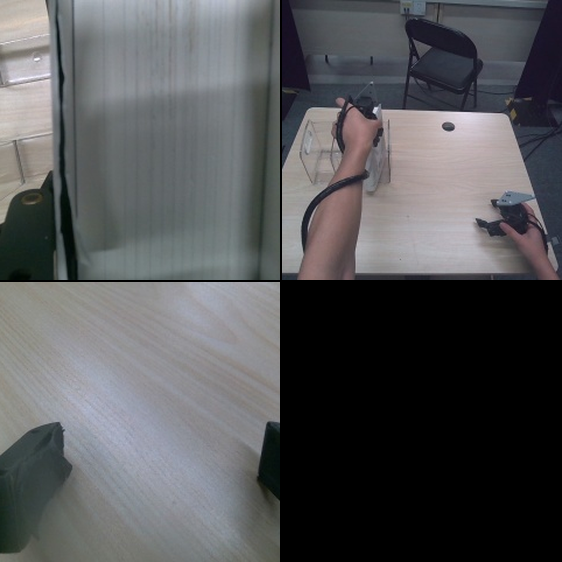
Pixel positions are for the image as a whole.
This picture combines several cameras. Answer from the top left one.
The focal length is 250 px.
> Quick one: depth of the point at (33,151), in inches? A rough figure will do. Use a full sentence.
The z-distance from the camera to the point at (33,151) is 10in.
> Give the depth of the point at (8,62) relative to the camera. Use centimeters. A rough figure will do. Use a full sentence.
The point at (8,62) lies at roughly 24cm from the camera.
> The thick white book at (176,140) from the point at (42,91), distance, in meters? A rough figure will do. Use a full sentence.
distance from the thick white book at (176,140) to the point at (42,91) is roughly 0.22m
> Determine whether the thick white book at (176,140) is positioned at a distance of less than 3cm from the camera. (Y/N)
N
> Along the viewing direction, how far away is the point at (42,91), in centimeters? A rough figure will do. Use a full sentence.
The camera is separated from the point at (42,91) by 24cm.
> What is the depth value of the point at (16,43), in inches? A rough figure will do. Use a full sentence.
In this image, the depth of the point at (16,43) is roughly 9in.
